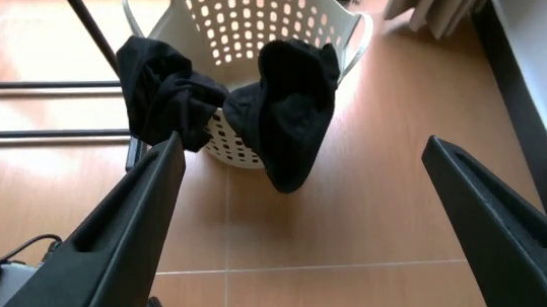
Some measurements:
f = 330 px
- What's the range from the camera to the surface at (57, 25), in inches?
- approximately 41.2 in
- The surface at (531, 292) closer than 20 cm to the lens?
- yes
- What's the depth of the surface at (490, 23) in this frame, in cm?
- approximately 101.3 cm
